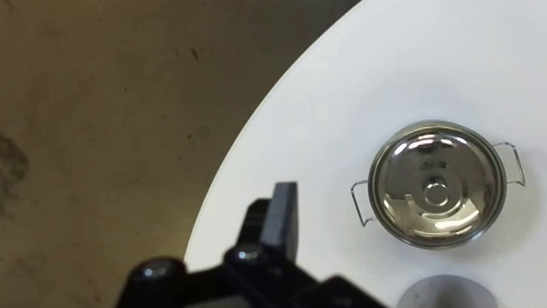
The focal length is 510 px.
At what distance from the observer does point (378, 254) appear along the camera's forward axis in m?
0.425

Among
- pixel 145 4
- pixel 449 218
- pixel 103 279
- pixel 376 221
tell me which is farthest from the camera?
pixel 103 279

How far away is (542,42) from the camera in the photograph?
33.9cm

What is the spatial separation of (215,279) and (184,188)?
1.361 meters

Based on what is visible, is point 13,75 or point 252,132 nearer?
point 252,132

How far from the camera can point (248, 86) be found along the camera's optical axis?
133.1cm

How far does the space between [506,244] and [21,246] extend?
62.53 inches

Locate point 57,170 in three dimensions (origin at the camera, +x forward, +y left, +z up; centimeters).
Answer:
(154.7, 60.7, -4.6)

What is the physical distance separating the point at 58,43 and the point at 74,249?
0.599m

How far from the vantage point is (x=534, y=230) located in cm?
36.6

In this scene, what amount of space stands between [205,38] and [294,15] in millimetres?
240

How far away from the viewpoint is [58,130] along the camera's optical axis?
1.513 metres

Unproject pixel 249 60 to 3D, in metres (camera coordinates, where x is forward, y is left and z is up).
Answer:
(1.313, 0.059, 0.238)

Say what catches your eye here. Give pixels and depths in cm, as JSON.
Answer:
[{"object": "lid", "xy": [436, 171], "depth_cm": 33.2}]

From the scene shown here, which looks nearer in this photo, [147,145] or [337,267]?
[337,267]

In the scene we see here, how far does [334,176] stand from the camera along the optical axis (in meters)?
0.426

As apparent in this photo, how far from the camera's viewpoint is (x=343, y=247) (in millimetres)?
437

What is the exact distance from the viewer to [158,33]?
4.464 ft
